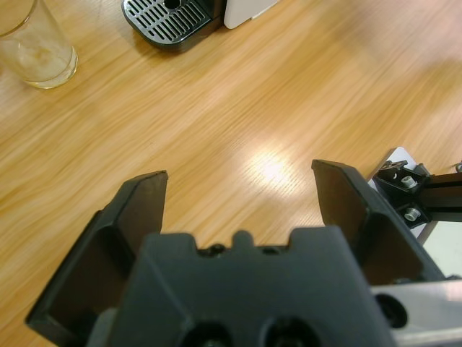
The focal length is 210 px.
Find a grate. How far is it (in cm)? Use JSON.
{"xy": [166, 25], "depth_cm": 23.5}
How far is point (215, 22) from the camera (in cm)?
25.5
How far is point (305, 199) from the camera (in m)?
0.278
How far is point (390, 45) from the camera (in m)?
0.331
